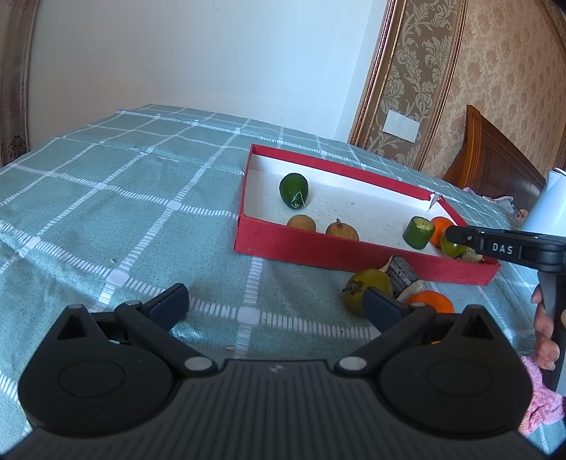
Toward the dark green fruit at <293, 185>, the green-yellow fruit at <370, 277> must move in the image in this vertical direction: up.
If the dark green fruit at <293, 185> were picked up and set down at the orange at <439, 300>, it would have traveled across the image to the right.
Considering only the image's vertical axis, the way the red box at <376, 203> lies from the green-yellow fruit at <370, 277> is up.
